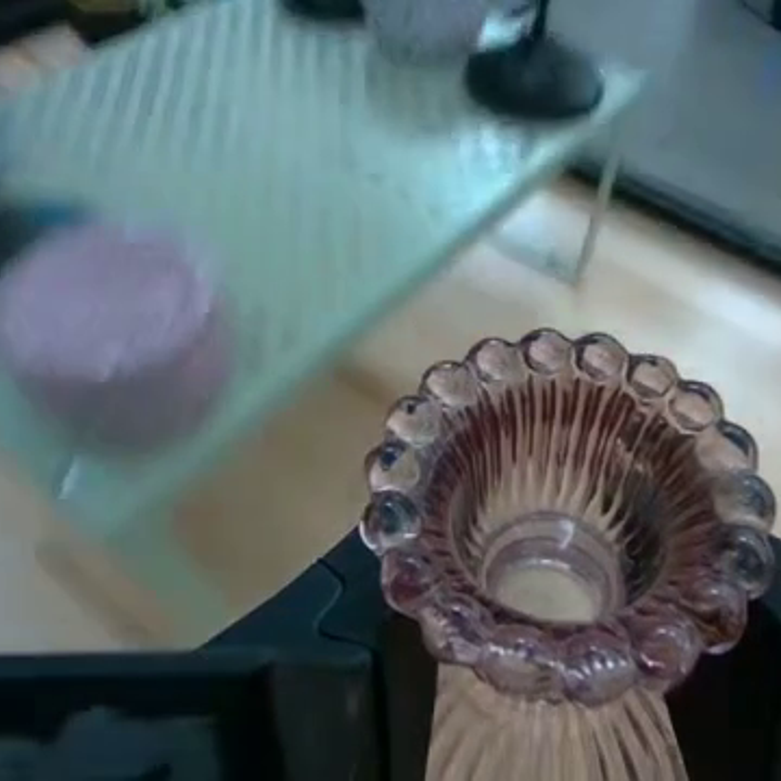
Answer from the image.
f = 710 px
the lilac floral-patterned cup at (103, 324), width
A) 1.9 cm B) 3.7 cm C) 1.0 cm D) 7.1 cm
D
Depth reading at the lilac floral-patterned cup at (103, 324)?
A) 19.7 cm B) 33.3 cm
A
